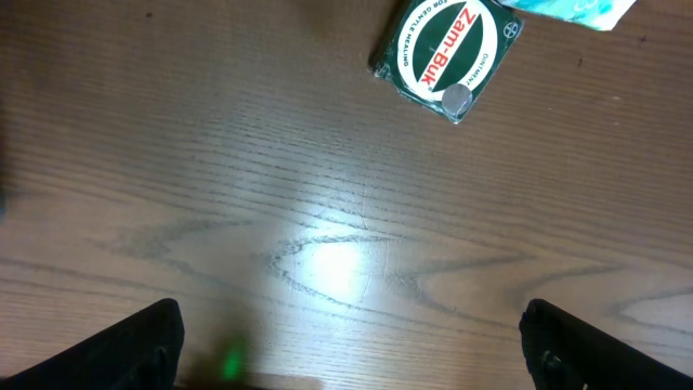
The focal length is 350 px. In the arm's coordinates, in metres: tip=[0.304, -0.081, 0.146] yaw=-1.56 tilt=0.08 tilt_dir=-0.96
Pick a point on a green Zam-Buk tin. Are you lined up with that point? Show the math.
Green Zam-Buk tin: pixel (450, 37)
Going straight down, the gripper lands at: (334, 151)
Error right in the picture ≈ 0.062 m
Error up in the picture ≈ 0.072 m
Picture right, in the arm's axes = (cos(yaw), sin(yaw)) = (cos(-1.56), sin(-1.56)) = (0.011, -1.000)
Picture up, in the arm's axes = (-sin(yaw), cos(yaw)) = (1.000, 0.011)
Move = error right × picture right + error up × picture up = 0.062 × (0.011, -1.000) + 0.072 × (1.000, 0.011) = (0.073, -0.061) m
Target = tip + move = (0.304, -0.081) + (0.073, -0.061) = (0.377, -0.142) m
Length of the move = √(0.073² + (-0.061)²) = 0.095 m
Lined up (within 0.02 m)? 0.095 ≥ 0.02, so no
